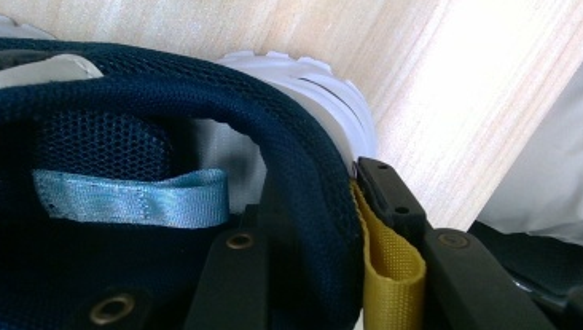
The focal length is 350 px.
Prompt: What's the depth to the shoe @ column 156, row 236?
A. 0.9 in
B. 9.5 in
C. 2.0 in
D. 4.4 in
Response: D.

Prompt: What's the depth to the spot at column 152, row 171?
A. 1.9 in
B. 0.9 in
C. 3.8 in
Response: C.

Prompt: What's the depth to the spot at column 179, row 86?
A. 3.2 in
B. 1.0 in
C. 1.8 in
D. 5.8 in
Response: A.

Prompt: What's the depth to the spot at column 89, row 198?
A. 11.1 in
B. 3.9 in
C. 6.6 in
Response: B.

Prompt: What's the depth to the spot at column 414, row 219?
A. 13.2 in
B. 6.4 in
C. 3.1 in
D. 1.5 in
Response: C.

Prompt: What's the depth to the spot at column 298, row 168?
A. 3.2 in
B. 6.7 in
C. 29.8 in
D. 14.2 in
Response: A.

